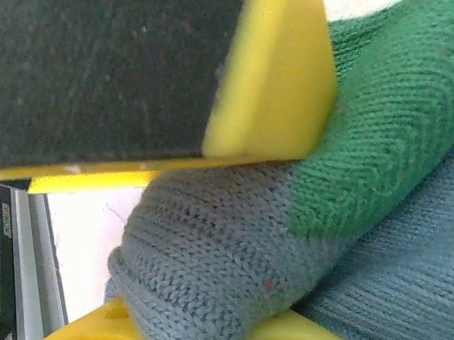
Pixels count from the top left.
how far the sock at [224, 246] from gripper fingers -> 3.8 cm.
